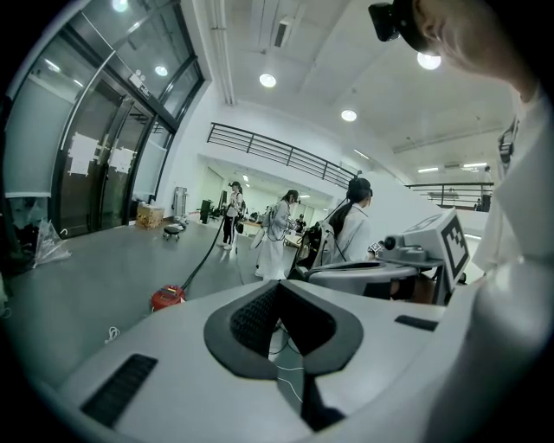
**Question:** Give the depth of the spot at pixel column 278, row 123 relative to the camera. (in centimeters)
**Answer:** 448.1 cm

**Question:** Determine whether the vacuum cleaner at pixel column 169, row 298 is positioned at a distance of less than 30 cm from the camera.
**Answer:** no

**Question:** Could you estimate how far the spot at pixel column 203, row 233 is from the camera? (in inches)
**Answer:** 141.1 in

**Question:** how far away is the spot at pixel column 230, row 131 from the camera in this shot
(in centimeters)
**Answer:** 412.9 cm

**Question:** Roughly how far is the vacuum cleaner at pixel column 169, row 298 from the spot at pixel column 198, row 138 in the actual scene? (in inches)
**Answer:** 184.7 in

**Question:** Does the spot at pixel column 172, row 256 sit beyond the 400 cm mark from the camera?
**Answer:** no

